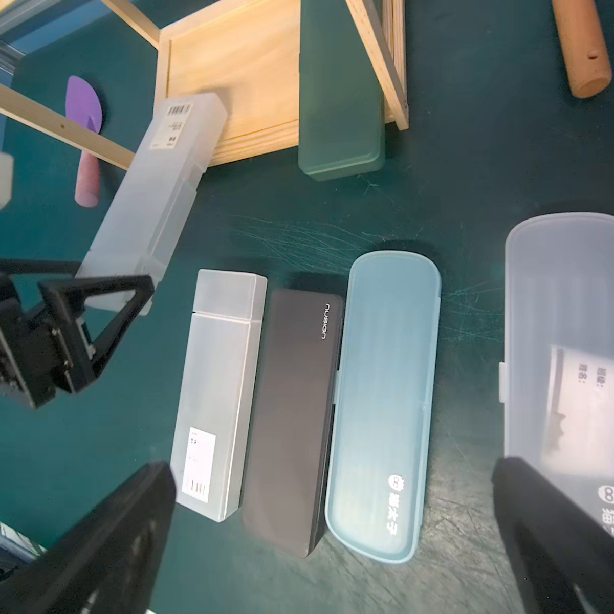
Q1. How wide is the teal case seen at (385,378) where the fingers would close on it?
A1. Maybe 7.5 cm.

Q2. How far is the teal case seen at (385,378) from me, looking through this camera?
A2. I'd estimate 27.1 cm.

